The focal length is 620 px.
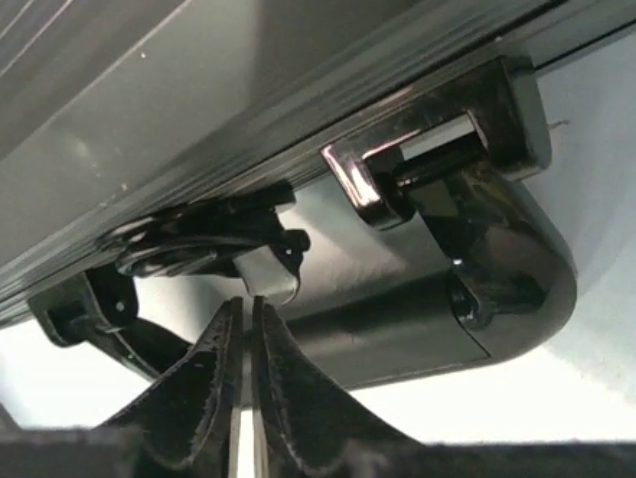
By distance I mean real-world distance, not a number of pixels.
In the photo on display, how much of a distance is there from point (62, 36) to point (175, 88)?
0.020m

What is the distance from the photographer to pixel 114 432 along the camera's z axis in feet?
0.112

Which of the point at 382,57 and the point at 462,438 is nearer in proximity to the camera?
the point at 382,57

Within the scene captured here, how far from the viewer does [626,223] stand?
0.460 feet

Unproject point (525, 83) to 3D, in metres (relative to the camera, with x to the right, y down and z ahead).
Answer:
(0.034, -0.026, 0.106)

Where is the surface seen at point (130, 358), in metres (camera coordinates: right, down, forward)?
(-0.058, 0.037, 0.187)

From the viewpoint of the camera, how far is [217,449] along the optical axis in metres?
0.069

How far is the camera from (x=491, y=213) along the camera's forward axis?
0.119m

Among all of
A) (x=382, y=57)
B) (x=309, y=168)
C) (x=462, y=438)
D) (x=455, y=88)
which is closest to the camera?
(x=382, y=57)

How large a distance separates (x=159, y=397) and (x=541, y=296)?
0.267ft

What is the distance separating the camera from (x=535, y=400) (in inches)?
6.18

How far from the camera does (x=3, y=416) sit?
1.025 feet

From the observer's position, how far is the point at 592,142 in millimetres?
141

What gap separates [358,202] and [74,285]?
0.096 meters

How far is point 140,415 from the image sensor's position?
8.0cm

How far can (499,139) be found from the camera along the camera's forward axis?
0.103 m

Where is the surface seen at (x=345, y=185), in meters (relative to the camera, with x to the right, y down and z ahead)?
(0.005, -0.010, 0.119)

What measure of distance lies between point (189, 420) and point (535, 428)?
0.355 ft

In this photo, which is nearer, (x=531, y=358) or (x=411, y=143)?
(x=411, y=143)

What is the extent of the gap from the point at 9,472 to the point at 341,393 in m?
0.065

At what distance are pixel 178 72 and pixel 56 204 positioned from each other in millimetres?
38

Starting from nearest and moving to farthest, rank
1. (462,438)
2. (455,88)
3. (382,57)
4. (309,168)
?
1. (382,57)
2. (455,88)
3. (309,168)
4. (462,438)

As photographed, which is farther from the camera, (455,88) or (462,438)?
(462,438)
